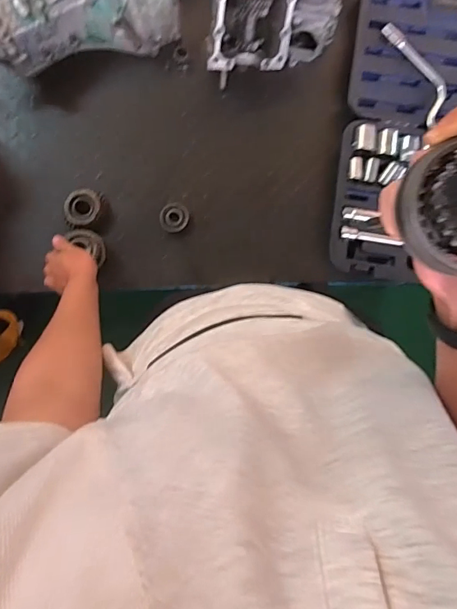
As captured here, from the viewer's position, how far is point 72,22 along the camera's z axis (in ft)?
2.19

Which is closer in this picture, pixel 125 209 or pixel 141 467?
pixel 141 467

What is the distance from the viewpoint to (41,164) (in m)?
0.74

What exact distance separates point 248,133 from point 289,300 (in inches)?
15.86

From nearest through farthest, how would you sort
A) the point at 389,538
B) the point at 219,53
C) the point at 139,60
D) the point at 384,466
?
the point at 389,538 → the point at 384,466 → the point at 219,53 → the point at 139,60

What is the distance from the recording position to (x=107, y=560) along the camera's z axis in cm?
19.5

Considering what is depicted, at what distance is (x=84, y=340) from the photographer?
0.53m

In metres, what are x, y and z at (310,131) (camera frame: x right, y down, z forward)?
(0.148, -0.324, 0.774)

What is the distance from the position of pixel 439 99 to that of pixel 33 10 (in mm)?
705

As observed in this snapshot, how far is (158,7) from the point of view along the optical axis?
67.4 cm

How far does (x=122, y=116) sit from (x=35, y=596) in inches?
29.09

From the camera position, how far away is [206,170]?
0.76 metres

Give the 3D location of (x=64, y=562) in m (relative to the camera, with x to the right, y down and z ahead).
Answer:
(-0.071, 0.107, 0.195)

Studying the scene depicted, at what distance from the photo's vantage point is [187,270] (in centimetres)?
77.1

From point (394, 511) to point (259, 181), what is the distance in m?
0.63

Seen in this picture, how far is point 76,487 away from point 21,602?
55 mm

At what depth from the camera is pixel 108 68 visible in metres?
0.74

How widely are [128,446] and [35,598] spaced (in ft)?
0.28

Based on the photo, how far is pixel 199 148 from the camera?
759 millimetres

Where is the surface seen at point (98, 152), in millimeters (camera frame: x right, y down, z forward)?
(-240, -283, 752)

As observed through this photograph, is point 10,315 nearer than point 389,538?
No

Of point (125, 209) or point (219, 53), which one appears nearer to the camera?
point (219, 53)

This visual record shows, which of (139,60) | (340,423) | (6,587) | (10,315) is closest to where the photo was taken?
(6,587)
